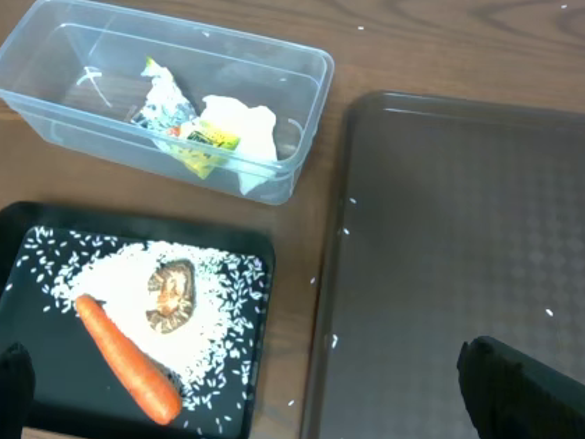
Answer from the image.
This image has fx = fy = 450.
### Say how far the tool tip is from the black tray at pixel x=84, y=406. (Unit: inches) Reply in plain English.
The gap is 13.7 inches.

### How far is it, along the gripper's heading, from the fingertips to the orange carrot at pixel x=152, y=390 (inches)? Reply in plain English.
Something like 7.4 inches.

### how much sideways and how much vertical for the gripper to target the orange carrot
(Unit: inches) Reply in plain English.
3.0 inches to the left and 8.8 inches down.

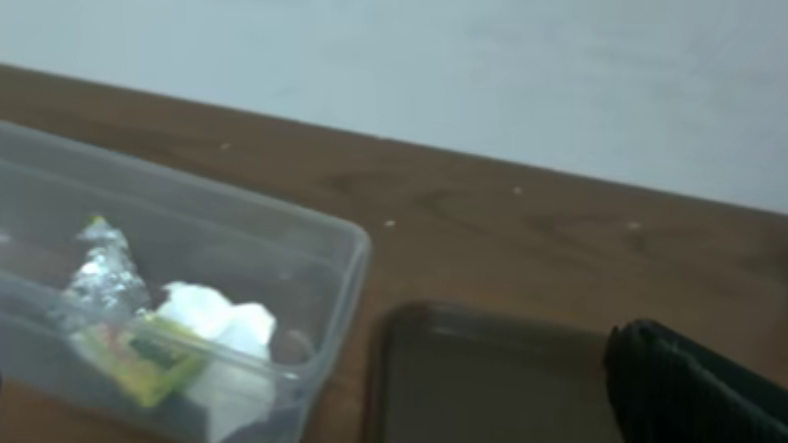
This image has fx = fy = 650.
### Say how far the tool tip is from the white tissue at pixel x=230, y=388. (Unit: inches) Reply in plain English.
The gap is 10.4 inches.

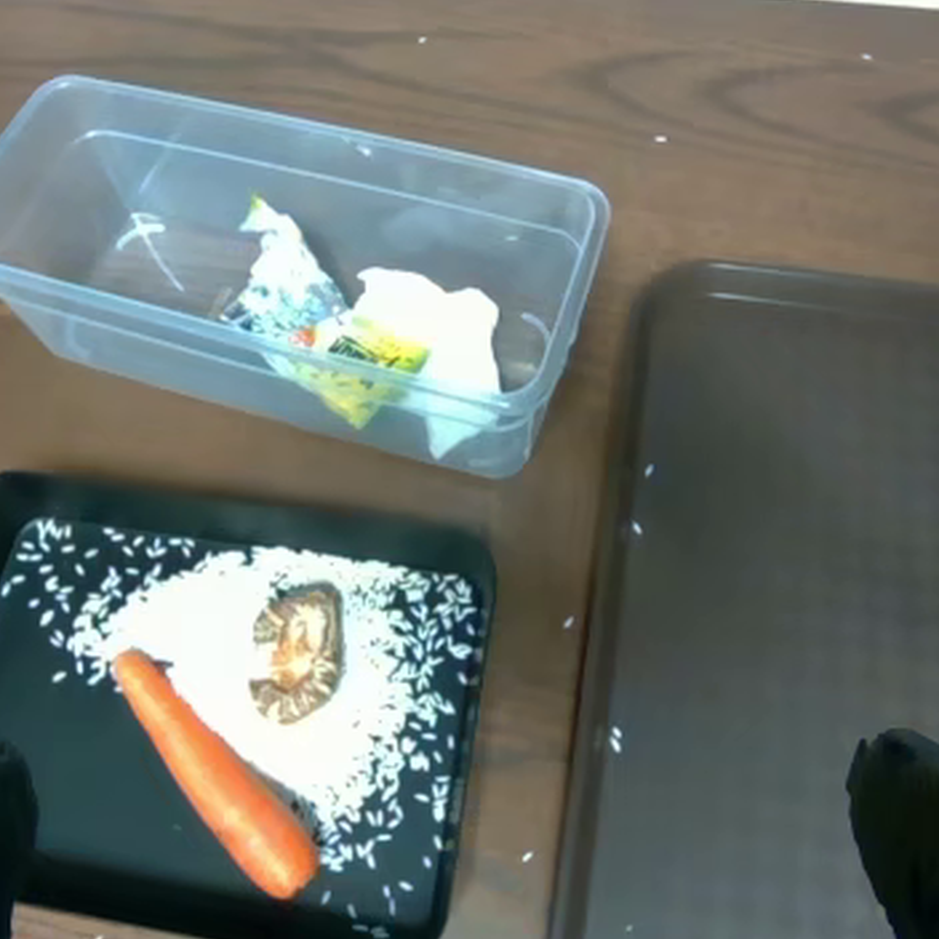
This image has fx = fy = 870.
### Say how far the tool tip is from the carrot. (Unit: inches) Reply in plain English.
The gap is 11.9 inches.

